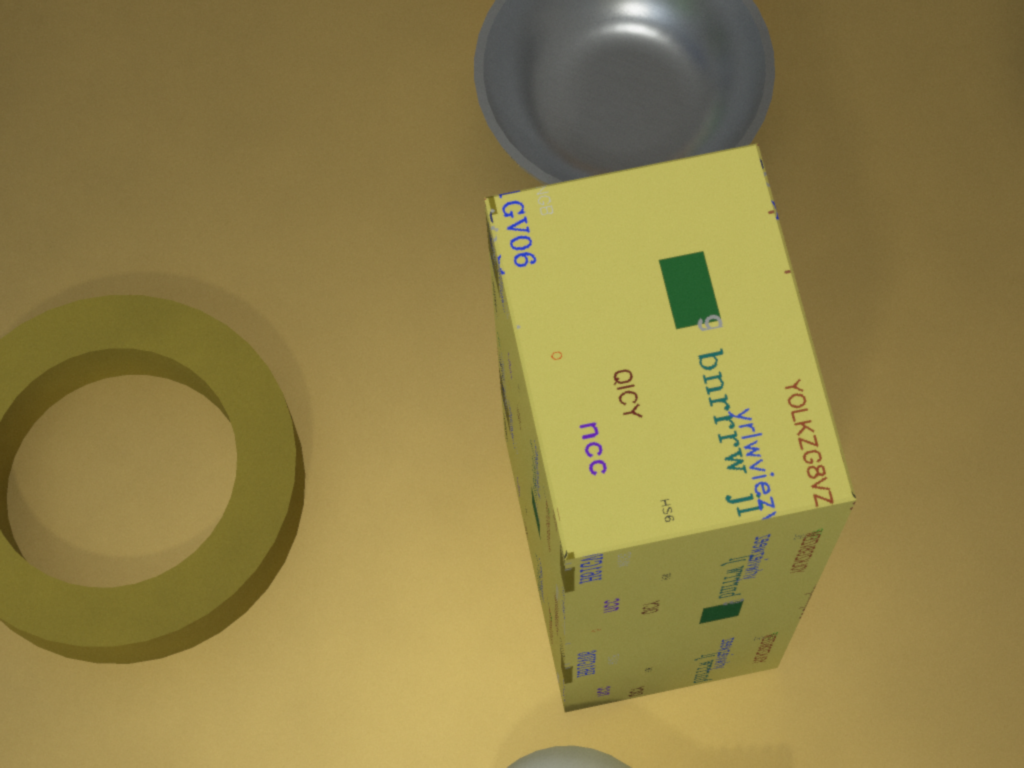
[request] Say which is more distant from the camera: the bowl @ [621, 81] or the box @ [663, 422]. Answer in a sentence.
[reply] I'd go with the bowl.
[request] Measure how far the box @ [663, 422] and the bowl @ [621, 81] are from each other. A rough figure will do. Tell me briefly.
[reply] 250 mm
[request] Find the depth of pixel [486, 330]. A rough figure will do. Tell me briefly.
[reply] Approximately 656 mm.
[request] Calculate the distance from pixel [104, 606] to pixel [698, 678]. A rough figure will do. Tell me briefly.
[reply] Roughly 177 mm in a straight line.
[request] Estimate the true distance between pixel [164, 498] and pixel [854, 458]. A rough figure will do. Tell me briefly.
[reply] 216 mm or so.
